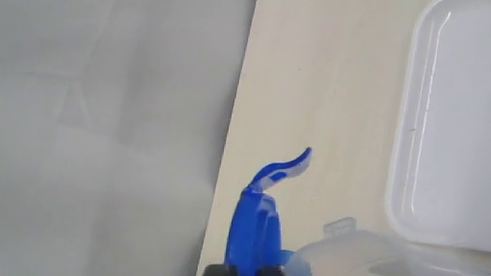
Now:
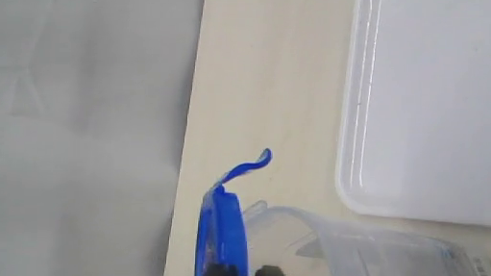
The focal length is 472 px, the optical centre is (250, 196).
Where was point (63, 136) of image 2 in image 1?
[106, 147]
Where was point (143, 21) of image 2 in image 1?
[191, 40]
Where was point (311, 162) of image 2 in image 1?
[358, 186]
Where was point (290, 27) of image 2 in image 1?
[341, 51]
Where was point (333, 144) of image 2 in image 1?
[383, 169]
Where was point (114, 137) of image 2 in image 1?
[155, 151]
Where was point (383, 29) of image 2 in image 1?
[442, 56]
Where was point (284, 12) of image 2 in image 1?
[335, 37]
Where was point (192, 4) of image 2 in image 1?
[239, 26]
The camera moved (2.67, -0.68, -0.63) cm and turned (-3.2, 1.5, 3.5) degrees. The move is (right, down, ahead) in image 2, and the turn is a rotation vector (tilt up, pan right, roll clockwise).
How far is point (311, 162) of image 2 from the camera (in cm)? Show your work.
Match in image 1: (358, 186)
Lens distortion: small
Corrected for the turn = (358, 186) rotated by (3.2, -1.5, -3.5) degrees = (344, 154)
Disparity in x = 344 - 311 = 33 px
Pixels from centre = 344 - 250 = 94 px
Depth = (focal length * move right - pixels from centre * move ahead) / disparity = (472 * 2.67 - 94 * (-0.63)) / 33 = (1260.24 - (-59.22)) / 33 = 1319.46 / 33 = 40.0 cm
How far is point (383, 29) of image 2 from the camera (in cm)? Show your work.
Match in image 1: (442, 56)
Lens distortion: small
Corrected for the turn = (442, 56) rotated by (3.2, -1.5, -3.5) degrees = (421, 17)
Disparity in x = 421 - 383 = 38 px
Pixels from centre = 421 - 250 = 171 px
Depth = (focal length * move right - pixels from centre * move ahead) / disparity = (472 * 2.67 - 171 * (-0.63)) / 38 = (1260.24 - (-107.73)) / 38 = 1367.97 / 38 = 36.0 cm
